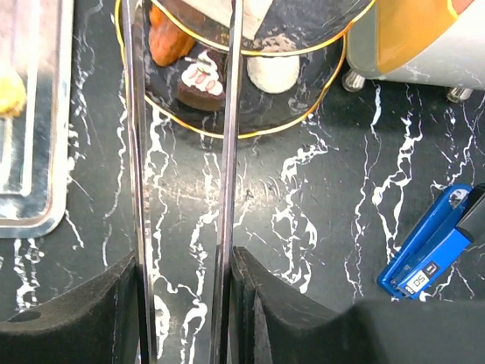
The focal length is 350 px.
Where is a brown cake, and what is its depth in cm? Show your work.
Pixel: (201, 81)
Opposite edges: (200, 53), (200, 110)
Span in pixels = 110 − 53 = 57 px
Actual span ≈ 5.7 cm
Depth = focal length × actual span / span in pixels = 350 × 5.7 / 57 = 35.0 cm
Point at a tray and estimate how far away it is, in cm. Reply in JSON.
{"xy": [17, 155], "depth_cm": 36.5}
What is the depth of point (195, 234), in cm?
37.3
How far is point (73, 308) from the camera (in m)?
0.08
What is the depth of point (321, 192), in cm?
38.5
